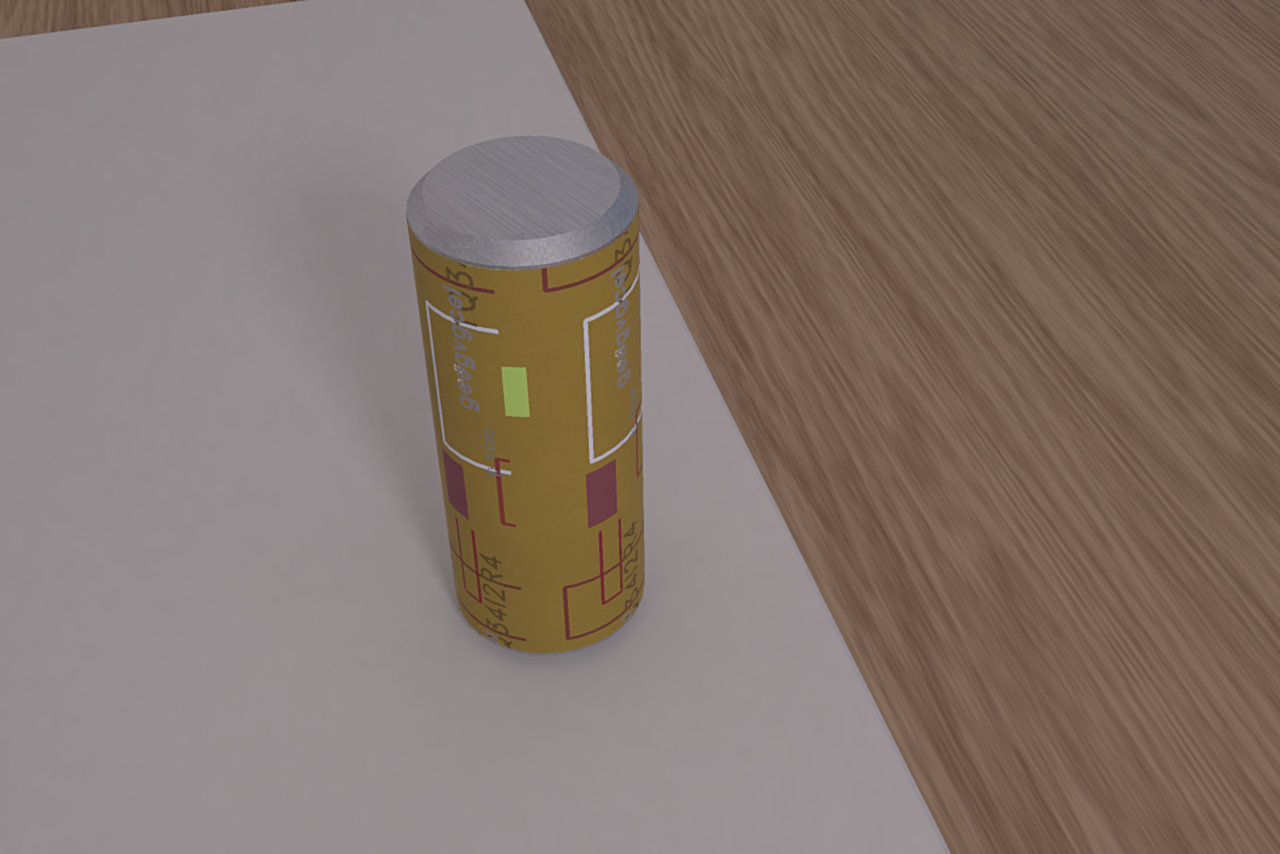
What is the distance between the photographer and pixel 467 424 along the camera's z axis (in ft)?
1.20

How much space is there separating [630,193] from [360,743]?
0.16 meters

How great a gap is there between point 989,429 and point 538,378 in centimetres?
115.9

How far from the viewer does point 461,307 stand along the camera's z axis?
1.121 ft

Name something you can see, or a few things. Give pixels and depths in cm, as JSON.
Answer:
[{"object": "can", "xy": [535, 385], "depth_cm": 35.2}]

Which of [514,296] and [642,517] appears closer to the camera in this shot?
[514,296]

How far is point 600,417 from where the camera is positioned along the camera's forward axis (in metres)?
0.37

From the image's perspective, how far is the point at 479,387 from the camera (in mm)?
355

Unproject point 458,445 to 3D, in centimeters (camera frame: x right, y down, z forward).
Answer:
(-4.4, 0.4, 37.3)

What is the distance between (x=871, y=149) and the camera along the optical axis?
185.2 cm

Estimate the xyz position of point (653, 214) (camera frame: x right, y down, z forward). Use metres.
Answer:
(0.015, -0.242, 1.748)

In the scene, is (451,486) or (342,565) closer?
(451,486)

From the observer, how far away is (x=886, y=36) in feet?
6.82

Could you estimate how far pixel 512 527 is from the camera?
38.2cm

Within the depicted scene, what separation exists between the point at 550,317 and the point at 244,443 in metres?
0.18

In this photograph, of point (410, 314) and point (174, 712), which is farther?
point (410, 314)

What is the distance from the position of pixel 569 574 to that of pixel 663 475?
0.09 meters

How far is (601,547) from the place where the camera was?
393mm
